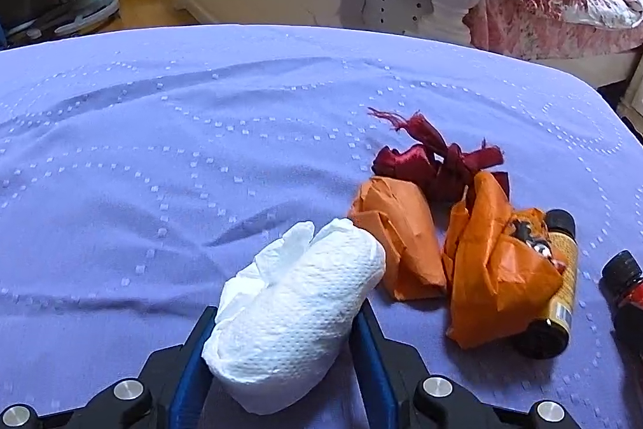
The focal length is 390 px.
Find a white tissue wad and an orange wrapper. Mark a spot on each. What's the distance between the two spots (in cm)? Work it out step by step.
White tissue wad: at (285, 314), depth ≈ 9.9 cm
Orange wrapper: at (391, 208), depth ≈ 14.7 cm
Offset across the image ≈ 5.0 cm
Depth offset = 14.7 − 9.9 = 4.8 cm
Straight-line distance = √(offset across the image² + depth offset²) = √(5.0² + 4.8²) = 6.9 cm
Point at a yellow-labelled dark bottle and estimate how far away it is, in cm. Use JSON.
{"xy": [546, 337], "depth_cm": 11.3}
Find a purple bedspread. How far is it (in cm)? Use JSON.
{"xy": [41, 219], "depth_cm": 16.2}
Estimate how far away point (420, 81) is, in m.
0.25
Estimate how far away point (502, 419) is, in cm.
6.8
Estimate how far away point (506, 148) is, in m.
0.21
